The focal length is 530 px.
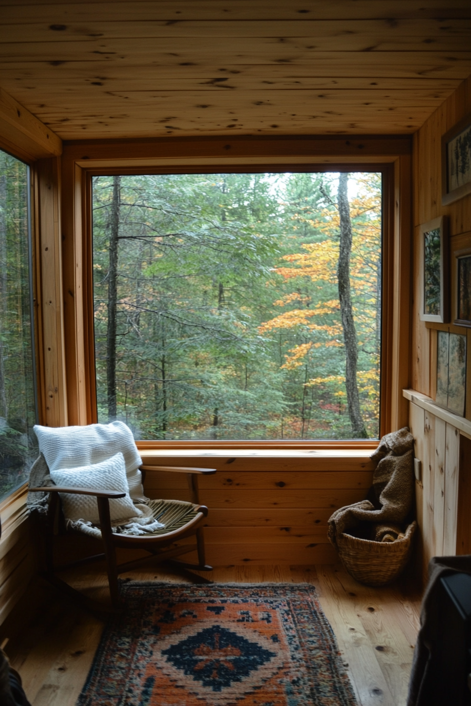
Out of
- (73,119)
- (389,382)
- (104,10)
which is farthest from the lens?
(389,382)

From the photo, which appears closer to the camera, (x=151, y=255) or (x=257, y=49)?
(x=257, y=49)

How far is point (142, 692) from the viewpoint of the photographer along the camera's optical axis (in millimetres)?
2020

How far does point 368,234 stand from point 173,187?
1.21 meters

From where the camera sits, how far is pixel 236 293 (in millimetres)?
3213

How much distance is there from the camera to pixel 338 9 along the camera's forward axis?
1778 mm

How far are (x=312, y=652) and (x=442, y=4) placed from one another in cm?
248

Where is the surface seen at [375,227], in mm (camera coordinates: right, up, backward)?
(843, 754, -3207)

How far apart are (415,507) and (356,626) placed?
75 cm

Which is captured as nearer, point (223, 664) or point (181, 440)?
point (223, 664)

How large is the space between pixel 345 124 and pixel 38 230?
70.0 inches

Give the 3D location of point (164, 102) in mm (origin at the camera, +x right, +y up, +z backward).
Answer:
(-332, 1168, -2486)

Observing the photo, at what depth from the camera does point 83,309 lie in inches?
127

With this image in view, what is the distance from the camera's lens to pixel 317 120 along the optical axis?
2740 millimetres

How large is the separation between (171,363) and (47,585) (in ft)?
4.52

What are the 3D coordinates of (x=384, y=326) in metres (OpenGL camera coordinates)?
(0.89, 0.16, -3.19)

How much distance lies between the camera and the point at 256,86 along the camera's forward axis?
231cm

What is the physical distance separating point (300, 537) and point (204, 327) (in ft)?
4.44

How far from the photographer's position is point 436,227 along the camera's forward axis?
2.57 m

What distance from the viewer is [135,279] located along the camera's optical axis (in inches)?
127

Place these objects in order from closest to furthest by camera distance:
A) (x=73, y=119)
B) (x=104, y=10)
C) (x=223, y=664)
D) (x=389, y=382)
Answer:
(x=104, y=10) < (x=223, y=664) < (x=73, y=119) < (x=389, y=382)

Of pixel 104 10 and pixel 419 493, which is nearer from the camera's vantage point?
pixel 104 10

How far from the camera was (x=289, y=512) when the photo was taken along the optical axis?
308cm
